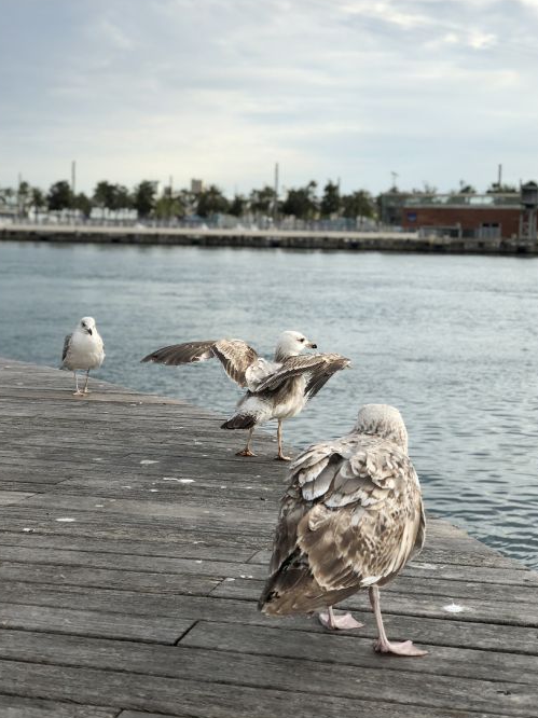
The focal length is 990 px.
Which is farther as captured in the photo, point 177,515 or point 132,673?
point 177,515

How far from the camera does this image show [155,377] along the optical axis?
2533 cm

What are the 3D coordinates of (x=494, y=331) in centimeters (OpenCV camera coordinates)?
(940, -115, 4138)

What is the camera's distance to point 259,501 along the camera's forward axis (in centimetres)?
683

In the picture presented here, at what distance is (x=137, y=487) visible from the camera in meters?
7.16

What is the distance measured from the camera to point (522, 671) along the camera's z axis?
414 centimetres

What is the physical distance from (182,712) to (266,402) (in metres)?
4.35

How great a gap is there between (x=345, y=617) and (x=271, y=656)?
0.51 metres

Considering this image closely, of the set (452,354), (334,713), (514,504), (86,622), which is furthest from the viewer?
(452,354)

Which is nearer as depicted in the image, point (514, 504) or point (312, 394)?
point (312, 394)

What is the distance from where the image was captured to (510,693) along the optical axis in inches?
155

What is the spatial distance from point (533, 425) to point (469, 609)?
1432 cm

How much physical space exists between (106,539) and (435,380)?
20.1 m

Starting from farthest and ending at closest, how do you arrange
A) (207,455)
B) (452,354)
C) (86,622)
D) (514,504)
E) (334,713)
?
(452,354) → (514,504) → (207,455) → (86,622) → (334,713)

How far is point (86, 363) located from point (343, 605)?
7382 mm

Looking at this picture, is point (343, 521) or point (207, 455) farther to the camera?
point (207, 455)

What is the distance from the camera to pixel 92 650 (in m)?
4.25

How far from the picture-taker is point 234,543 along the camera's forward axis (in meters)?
5.81

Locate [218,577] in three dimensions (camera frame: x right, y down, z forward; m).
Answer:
(-0.27, 1.14, 5.22)

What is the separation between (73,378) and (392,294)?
52.8 m

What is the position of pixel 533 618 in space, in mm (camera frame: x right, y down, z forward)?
(1254, 1231, 4733)

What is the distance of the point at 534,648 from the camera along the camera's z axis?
4371 mm

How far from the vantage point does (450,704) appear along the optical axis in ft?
12.6
